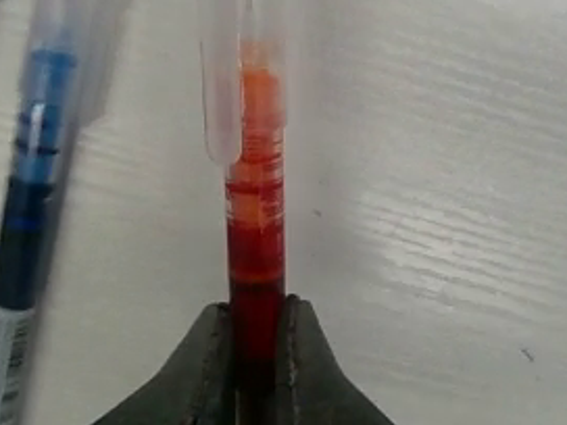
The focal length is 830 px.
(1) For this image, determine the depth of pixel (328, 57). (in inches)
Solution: Maybe 6 inches.
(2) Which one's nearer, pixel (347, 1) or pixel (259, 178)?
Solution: Pixel (259, 178), by the look of it.
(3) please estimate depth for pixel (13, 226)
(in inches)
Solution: 6 inches from the camera.
